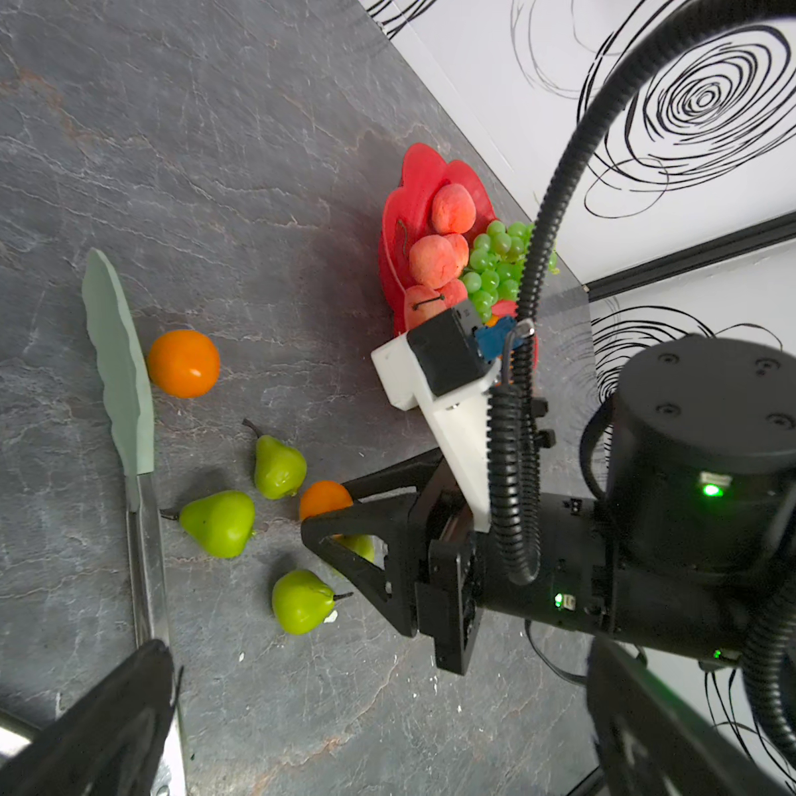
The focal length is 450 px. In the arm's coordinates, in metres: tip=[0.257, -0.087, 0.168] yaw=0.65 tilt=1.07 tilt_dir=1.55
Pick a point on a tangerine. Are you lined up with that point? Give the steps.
Tangerine: pixel (324, 499)
Going straight down, the gripper lands at: (110, 599)
Offset right in the image ≈ 0.098 m
Offset up in the image ≈ 0.045 m
Image right, in the arm's axes = (cos(yaw), sin(yaw)) = (cos(0.65), sin(0.65)) = (0.796, 0.605)
Image up, in the arm's axes = (-sin(yaw), cos(yaw)) = (-0.605, 0.796)
Move = offset right × image right + offset up × image up = 0.098 × (0.796, 0.605) + 0.045 × (-0.605, 0.796) = (0.051, 0.095) m
New position = tip + move = (0.257, -0.087) + (0.051, 0.095) = (0.308, 0.008) m
Length of the move = √(0.051² + 0.095²) = 0.108 m
Lined up (within 0.02 m)? 0.108 ≥ 0.02, so no
